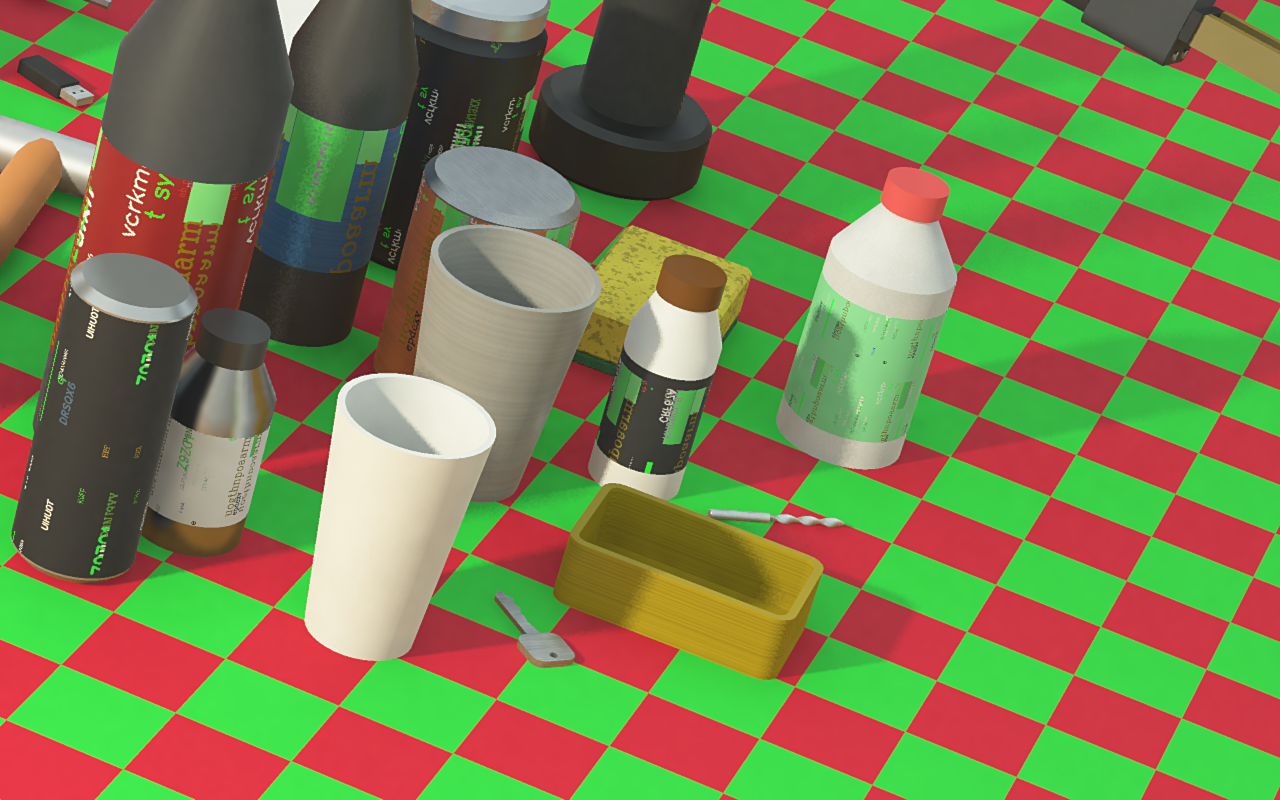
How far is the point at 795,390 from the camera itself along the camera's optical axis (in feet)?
7.552

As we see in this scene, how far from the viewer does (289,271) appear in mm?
2246

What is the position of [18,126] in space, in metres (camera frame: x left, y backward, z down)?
(0.298, -2.328, -0.131)

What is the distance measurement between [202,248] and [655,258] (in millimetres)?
363

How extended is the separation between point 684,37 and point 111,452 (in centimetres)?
56.9

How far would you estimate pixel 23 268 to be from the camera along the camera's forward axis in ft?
7.419

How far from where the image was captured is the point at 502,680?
205.3 cm

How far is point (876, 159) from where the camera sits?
2.617m

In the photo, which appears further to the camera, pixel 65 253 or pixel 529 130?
pixel 529 130

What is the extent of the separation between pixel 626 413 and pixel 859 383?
13.4cm

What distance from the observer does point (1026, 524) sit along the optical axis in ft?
7.537

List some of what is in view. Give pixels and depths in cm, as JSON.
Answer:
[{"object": "cup", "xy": [391, 509], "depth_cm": 199.6}, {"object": "bottle", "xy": [213, 438], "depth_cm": 204.8}]

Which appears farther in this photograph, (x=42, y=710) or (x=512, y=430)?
(x=512, y=430)

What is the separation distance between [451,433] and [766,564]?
187 mm

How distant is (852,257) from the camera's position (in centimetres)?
226.4

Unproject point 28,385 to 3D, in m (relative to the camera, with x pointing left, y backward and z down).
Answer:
(0.273, -2.167, -0.006)

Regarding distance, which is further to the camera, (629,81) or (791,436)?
(629,81)

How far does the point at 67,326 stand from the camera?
6.516 ft
